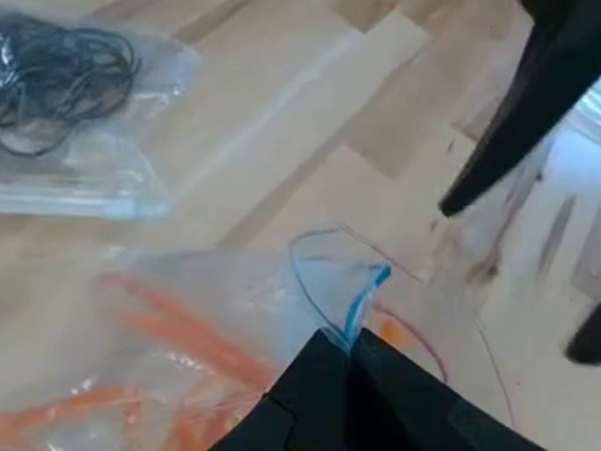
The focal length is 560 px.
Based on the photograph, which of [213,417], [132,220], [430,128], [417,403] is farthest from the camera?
[430,128]

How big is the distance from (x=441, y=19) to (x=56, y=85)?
1.064ft

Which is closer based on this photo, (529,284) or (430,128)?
(529,284)

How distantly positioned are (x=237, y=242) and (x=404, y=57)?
0.741ft

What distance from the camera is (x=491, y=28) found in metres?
0.505

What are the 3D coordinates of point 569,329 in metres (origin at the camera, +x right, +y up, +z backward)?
(0.168, -0.065, -0.354)

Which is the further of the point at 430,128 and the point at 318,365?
the point at 430,128

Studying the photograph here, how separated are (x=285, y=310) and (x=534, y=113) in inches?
7.83

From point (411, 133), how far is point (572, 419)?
20.8cm

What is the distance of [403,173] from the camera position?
1.237ft

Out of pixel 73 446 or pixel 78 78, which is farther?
pixel 78 78

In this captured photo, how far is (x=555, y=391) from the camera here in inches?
12.79

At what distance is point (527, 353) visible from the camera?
13.10 inches

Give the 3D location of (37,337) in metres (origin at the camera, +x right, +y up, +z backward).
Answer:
(-0.119, -0.051, -0.245)

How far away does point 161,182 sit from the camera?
30.9 centimetres

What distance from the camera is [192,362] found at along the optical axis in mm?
269

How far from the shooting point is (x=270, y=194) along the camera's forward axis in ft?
1.089

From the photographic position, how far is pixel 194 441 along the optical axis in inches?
9.90

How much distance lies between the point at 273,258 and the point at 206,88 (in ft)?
0.407

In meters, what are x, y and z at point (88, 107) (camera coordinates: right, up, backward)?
(-0.118, 0.065, -0.310)

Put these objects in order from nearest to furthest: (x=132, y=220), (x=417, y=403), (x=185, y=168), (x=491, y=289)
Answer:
(x=417, y=403) < (x=132, y=220) < (x=185, y=168) < (x=491, y=289)

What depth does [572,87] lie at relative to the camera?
12.1 centimetres

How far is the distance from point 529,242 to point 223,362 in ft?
0.748
